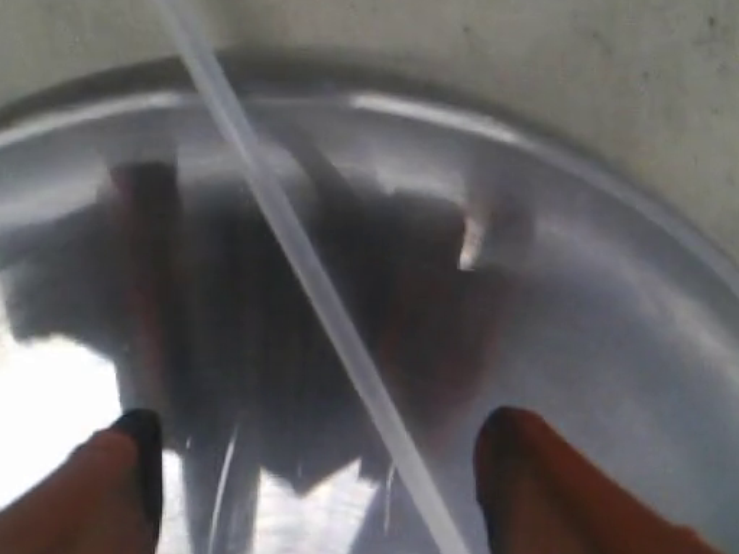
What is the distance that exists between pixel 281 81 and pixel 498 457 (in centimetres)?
7.3

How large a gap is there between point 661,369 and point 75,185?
11.5 centimetres

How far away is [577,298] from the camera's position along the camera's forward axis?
138 mm

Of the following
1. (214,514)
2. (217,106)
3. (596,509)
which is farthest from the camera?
(214,514)

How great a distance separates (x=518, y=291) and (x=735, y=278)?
4.1 cm

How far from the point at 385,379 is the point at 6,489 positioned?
0.249 ft

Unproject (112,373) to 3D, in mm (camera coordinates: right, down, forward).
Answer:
(-48, 18, 132)

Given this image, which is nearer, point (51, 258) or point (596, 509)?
point (596, 509)

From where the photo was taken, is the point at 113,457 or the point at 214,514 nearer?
the point at 113,457

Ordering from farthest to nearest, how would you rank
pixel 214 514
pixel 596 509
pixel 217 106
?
pixel 214 514 → pixel 217 106 → pixel 596 509

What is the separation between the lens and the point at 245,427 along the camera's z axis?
5.47 inches

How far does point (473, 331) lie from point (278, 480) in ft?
0.161

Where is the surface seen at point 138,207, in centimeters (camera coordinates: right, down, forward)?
(-4.1, -1.2, 12.4)

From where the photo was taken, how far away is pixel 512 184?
0.424 feet

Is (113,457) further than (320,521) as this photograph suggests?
No

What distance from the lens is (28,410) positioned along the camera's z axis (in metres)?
0.132

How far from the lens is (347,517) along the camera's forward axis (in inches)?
5.75

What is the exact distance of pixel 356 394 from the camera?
0.140 m

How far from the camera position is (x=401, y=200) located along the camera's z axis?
0.129 metres

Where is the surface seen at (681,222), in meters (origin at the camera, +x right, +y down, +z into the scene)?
(0.059, -0.010, 0.138)

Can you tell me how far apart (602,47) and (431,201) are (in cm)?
4.7

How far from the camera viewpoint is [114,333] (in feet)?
0.427

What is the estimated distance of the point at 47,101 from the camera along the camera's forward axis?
4.76 inches
